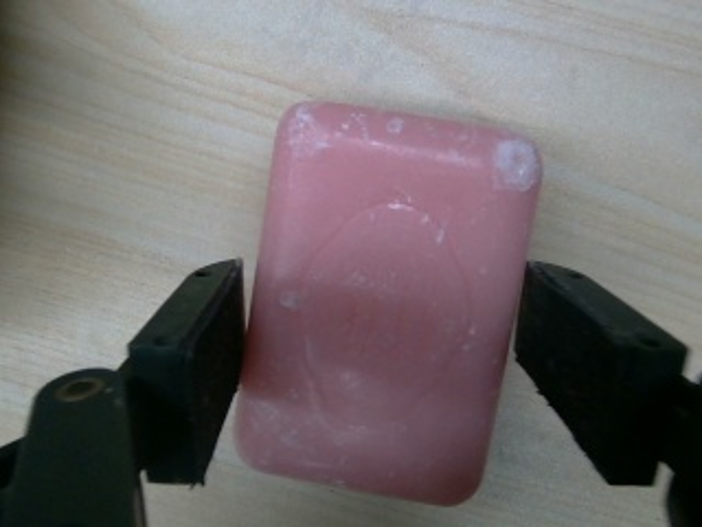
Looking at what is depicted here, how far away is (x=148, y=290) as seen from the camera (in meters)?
0.123

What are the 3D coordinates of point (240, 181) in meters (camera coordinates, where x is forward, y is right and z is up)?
(0.120, -0.028, 0.021)

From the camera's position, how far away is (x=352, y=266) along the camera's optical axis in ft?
0.272

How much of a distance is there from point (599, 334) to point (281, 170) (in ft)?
0.189

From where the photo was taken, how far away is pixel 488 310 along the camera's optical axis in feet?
0.271

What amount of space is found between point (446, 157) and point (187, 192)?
70 mm

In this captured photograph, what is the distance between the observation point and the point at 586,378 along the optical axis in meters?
0.075

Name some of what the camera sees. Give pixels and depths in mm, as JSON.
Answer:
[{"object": "pink soap bar", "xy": [387, 301], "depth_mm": 83}, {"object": "table", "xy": [646, 99], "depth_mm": 115}]

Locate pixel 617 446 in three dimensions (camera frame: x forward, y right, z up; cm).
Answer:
(7.1, 3.9, -2.7)

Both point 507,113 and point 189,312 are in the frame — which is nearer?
point 189,312

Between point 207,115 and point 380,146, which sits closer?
point 380,146

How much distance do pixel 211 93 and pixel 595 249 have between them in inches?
4.06

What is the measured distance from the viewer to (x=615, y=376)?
6.8cm

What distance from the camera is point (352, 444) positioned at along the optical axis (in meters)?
0.085

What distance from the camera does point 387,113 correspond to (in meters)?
0.084

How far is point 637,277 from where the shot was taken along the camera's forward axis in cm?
11.9

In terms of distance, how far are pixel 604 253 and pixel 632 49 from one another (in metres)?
0.049
